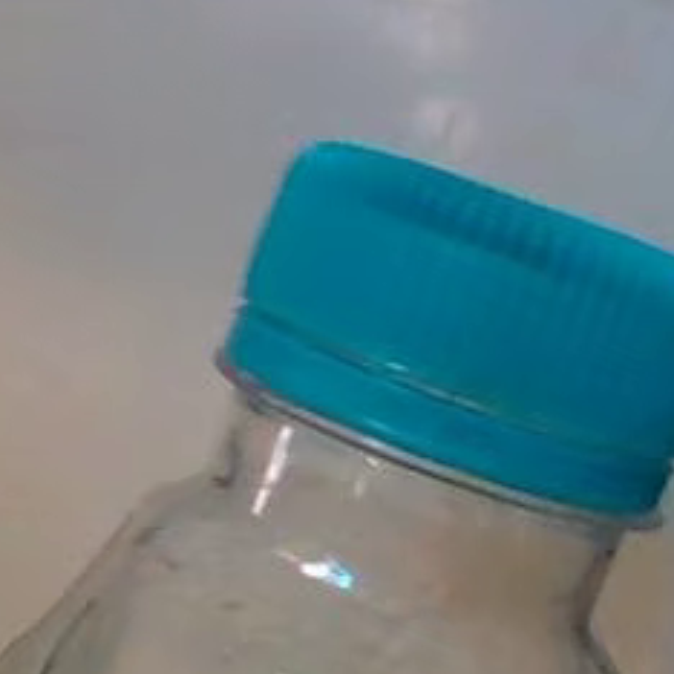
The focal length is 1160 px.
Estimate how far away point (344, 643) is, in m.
0.084
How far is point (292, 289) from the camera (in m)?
0.078
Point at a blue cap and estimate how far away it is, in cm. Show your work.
Pixel: (479, 321)
Edge pixels: (429, 470), (525, 199)
Size in the image = sqrt((525 - 429)^2 + (470 - 199)^2) = 288 px
Physical size: about 1.9 cm
Distance = focal length * physical size / size in the image = 1160 * 1.9 / 288 = 7.7 cm
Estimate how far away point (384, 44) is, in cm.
13.3
